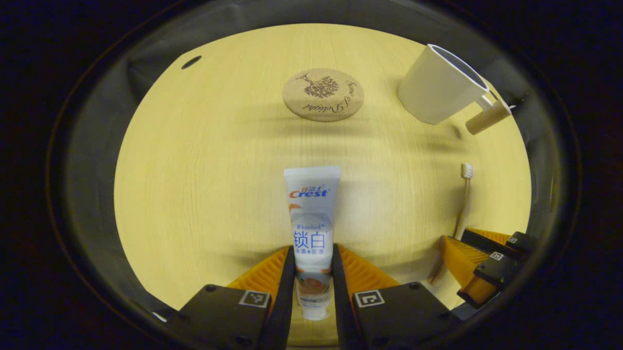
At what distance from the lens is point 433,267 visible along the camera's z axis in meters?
0.122

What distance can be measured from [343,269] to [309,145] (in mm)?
112

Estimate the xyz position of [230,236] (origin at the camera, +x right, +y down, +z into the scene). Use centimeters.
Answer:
(-7.4, 6.4, 12.9)

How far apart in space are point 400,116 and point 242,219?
192 mm

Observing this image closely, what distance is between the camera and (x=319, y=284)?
3.61 inches

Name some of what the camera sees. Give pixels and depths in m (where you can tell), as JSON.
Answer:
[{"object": "desk", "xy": [196, 198], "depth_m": 0.134}, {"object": "round cork coaster", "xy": [323, 94]}, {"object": "toothpaste", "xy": [313, 234]}]

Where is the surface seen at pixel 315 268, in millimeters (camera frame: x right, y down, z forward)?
(3, 71, 93)

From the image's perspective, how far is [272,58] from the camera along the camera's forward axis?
156mm

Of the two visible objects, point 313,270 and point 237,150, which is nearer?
point 313,270

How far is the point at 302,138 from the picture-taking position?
0.459 feet

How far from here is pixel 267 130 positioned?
5.56 inches

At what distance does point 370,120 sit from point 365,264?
13.8cm

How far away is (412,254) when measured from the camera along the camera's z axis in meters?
0.125

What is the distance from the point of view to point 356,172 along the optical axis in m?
0.136

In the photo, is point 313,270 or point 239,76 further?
point 239,76

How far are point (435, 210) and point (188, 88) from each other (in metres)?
0.356

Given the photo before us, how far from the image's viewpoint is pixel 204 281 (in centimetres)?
12.1
